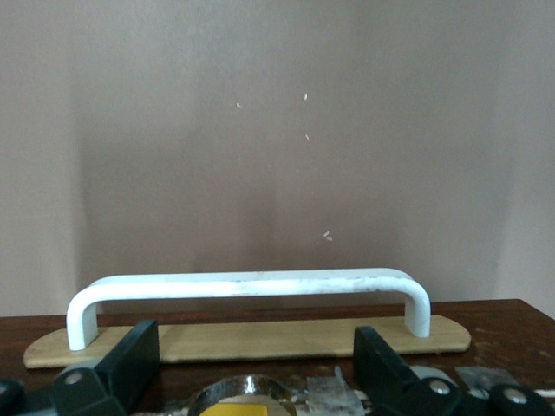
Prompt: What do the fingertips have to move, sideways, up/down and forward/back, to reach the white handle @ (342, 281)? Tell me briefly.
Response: Move 0.042 m right, 0.026 m up and 0.009 m forward.

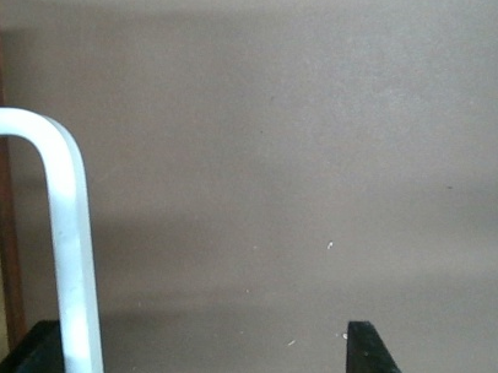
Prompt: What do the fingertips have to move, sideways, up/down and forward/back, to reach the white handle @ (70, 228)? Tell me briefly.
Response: Move 0.034 m left, 0.049 m up and 0.034 m back.

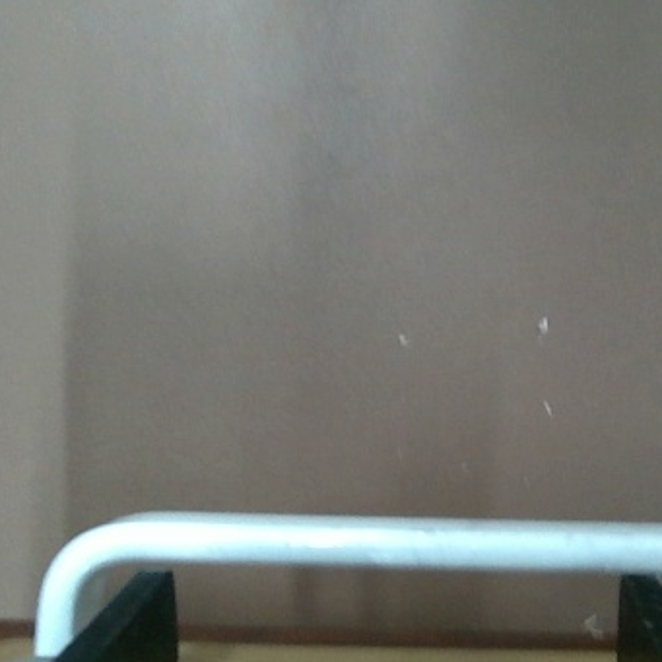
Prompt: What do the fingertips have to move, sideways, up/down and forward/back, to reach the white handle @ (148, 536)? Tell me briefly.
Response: Move 0.049 m left, 0.022 m up and 0.011 m back.

